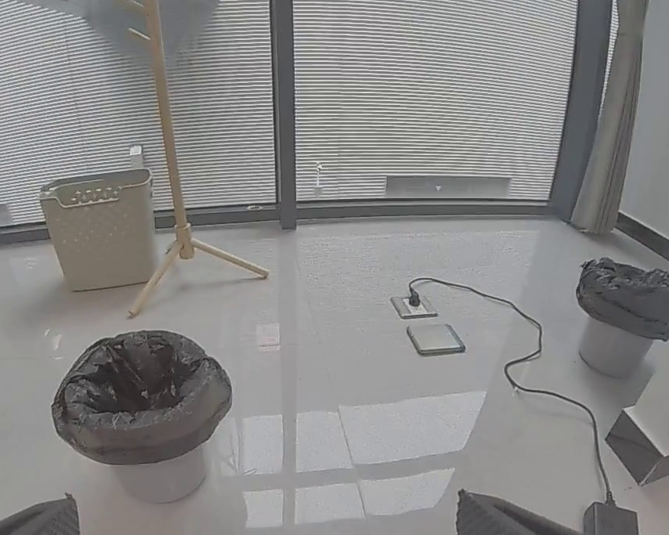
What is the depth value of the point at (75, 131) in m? 1.51 m
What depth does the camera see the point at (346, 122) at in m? 1.75 m
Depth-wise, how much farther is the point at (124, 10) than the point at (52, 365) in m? 0.47 m
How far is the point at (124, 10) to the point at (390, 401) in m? 1.72 m
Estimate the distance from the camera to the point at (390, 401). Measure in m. 0.89 m
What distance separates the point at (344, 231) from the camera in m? 1.76 m
